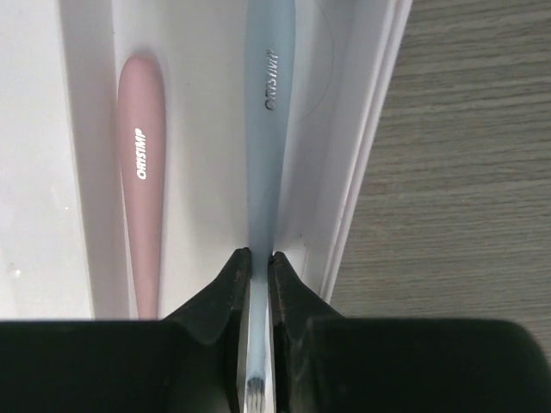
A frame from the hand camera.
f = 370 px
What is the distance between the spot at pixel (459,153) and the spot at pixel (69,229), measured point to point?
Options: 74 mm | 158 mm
158 mm

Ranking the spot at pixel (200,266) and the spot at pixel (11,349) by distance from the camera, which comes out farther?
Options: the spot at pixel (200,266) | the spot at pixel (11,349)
the spot at pixel (200,266)

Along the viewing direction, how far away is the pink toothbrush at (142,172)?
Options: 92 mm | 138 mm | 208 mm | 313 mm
138 mm

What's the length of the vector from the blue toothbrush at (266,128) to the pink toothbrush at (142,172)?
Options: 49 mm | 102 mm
49 mm

